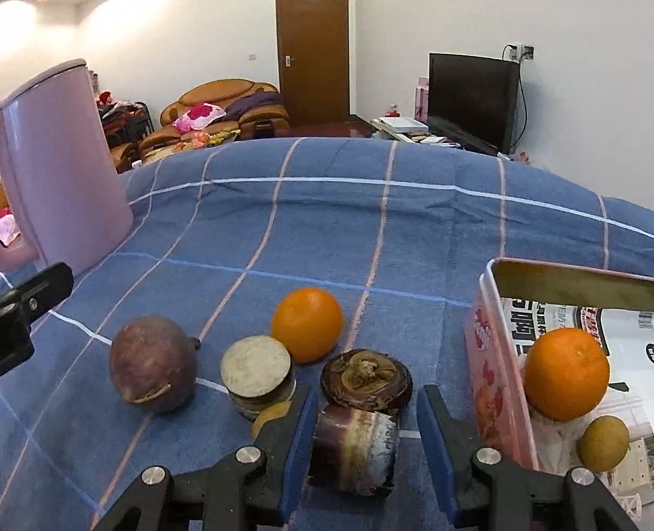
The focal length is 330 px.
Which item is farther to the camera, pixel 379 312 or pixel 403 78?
pixel 403 78

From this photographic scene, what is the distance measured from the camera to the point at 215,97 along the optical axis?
123.30 inches

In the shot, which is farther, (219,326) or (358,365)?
(219,326)

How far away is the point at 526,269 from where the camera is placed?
15.4 cm

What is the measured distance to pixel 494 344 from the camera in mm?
119

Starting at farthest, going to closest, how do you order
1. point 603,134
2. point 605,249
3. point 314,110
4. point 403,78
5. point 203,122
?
1. point 314,110
2. point 203,122
3. point 403,78
4. point 603,134
5. point 605,249

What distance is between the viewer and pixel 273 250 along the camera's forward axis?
0.808 ft

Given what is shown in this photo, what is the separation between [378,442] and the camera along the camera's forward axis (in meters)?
0.097

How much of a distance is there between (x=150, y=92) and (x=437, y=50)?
130.65 inches

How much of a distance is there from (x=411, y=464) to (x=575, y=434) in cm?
8.7

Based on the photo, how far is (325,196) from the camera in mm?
253

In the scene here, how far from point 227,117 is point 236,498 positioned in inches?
135.86

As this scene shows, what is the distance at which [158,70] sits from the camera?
308.0 centimetres

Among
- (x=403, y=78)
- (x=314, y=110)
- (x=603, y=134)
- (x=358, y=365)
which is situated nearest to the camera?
(x=358, y=365)

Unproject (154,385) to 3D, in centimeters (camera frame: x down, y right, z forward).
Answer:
(5.0, -7.8, 12.3)

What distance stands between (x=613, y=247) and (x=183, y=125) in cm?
342.6

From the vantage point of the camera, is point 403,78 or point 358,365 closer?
point 358,365

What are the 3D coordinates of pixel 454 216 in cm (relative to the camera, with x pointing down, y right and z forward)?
(-3.7, 9.0, 21.9)

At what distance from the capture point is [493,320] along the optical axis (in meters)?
0.126

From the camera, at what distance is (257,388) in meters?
0.125

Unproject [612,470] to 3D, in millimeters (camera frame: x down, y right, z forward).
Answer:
(95, 136, 86)

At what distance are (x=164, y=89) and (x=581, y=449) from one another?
14.623 ft

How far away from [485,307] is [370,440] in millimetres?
83
